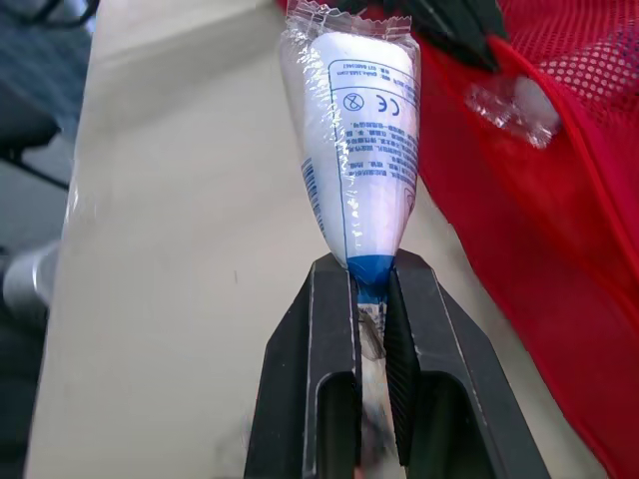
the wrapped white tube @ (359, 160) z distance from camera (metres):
0.089
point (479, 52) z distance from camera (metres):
0.163
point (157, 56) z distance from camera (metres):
0.285
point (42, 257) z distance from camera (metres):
0.339
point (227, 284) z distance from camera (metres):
0.178
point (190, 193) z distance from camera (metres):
0.210
